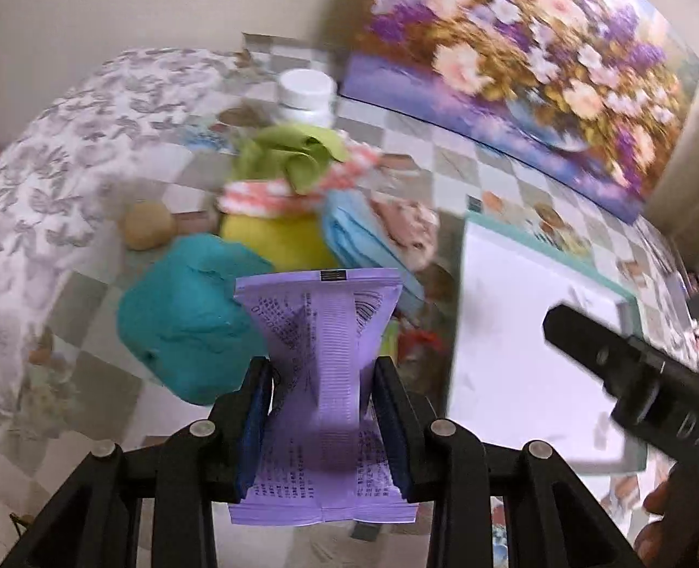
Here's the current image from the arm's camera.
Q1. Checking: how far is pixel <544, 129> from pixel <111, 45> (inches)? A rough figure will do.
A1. 34 inches

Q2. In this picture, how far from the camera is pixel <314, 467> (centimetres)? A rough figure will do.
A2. It's about 9 centimetres away.

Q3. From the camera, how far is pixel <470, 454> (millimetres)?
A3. Pixel <470, 454> sits about 69 millimetres away.

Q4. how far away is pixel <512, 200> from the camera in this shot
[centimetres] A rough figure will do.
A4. Estimated at 39 centimetres.

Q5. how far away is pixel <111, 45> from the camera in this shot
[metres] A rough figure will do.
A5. Around 0.44 metres.

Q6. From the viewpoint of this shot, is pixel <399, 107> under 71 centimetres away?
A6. Yes

